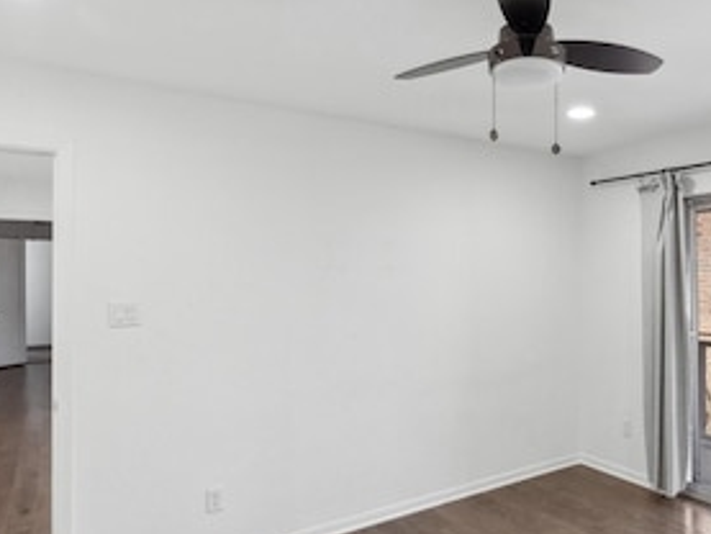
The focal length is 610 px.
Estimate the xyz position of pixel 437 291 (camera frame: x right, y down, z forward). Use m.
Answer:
(0.59, 0.17, 4.03)

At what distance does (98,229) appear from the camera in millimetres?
3198

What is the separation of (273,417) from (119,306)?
0.96 m

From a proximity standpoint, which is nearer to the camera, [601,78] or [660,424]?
[601,78]

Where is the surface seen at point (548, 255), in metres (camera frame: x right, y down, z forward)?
(1.50, -0.08, 4.43)

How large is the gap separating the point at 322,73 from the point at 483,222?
67.2 inches

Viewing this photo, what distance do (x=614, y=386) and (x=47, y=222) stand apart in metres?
6.83

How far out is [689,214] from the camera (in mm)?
3626

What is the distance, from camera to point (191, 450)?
11.0 feet

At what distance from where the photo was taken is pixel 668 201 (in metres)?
3.66

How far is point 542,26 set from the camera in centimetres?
169

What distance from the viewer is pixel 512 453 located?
167 inches

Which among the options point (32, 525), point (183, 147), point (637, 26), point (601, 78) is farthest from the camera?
point (32, 525)

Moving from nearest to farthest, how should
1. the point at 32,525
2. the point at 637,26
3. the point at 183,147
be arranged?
the point at 637,26, the point at 183,147, the point at 32,525

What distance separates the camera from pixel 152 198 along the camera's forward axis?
10.8ft

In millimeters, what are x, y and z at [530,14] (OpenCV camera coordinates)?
(499, -696, 1646)

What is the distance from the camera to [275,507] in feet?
11.5

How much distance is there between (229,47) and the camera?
2739 millimetres

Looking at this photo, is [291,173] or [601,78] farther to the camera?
[291,173]

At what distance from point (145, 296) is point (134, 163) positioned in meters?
0.64

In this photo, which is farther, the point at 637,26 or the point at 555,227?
the point at 555,227

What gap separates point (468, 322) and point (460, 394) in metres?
0.50

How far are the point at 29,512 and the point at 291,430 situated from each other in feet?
6.34
